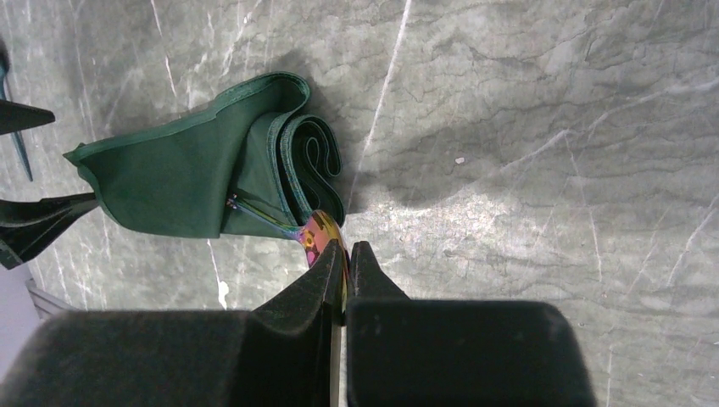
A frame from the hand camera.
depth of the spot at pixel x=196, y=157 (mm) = 253
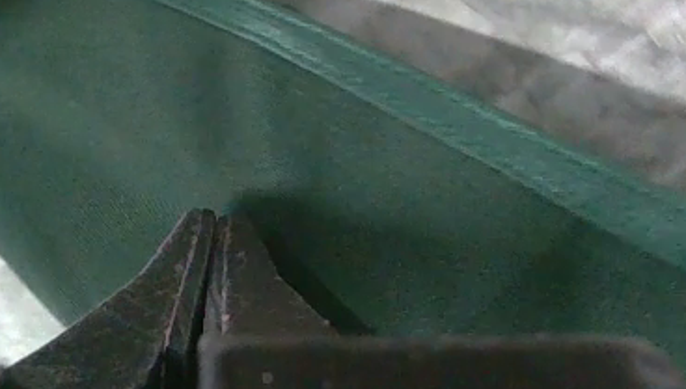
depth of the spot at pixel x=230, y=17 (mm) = 150
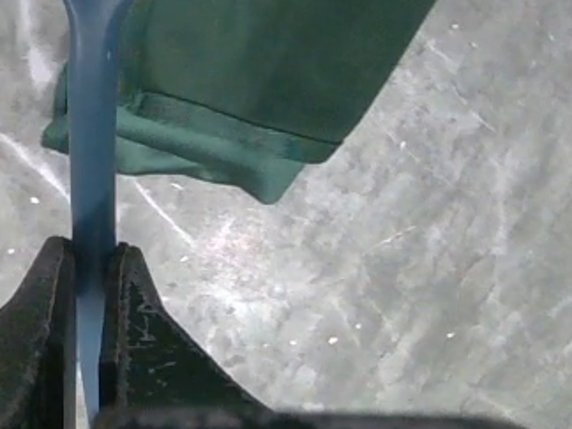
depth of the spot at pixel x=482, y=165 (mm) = 277
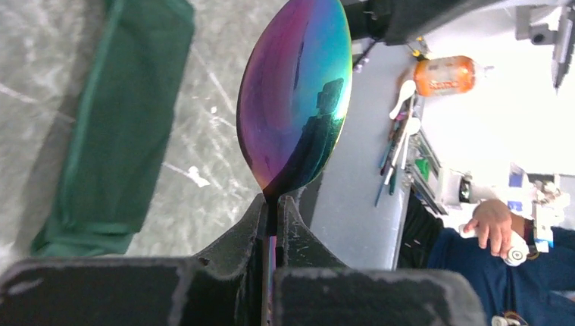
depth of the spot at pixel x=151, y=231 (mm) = 339
